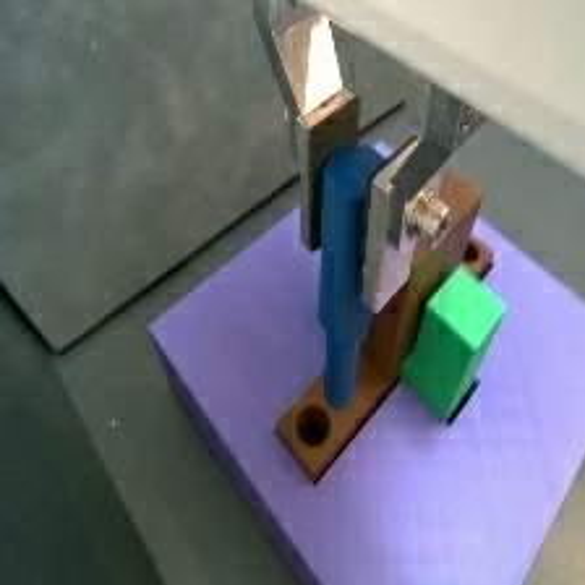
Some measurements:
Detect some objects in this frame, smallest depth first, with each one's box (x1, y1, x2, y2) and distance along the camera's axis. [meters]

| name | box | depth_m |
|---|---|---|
| green block | [402, 266, 507, 420] | 0.202 |
| brown block with holes | [277, 170, 491, 483] | 0.244 |

